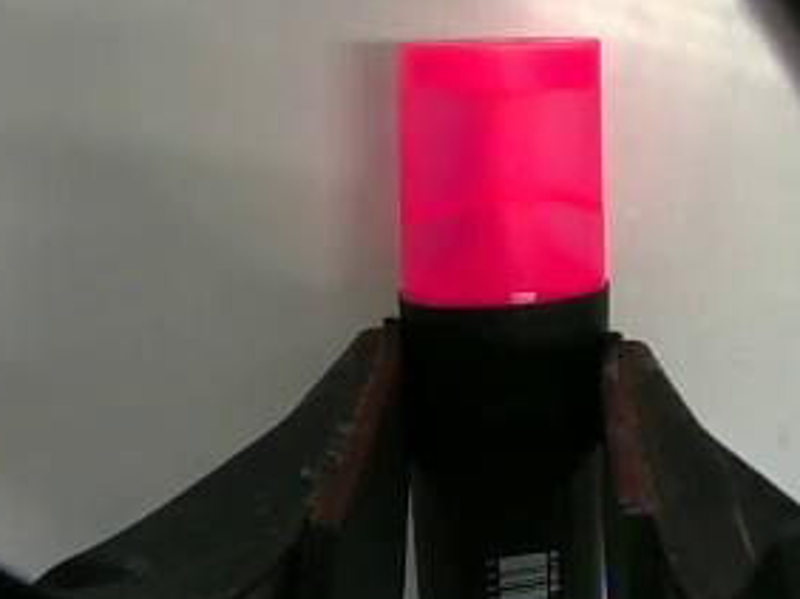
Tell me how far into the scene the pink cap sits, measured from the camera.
131 mm.
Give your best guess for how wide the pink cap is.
24 mm.
